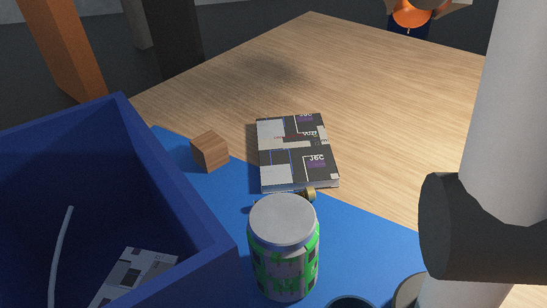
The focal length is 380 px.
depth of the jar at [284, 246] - 40.9 cm
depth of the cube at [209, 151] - 65.6 cm
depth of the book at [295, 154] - 67.8 cm
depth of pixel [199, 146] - 66.4 cm
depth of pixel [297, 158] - 66.8 cm
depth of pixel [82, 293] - 50.9 cm
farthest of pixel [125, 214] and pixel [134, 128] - Pixel [125, 214]
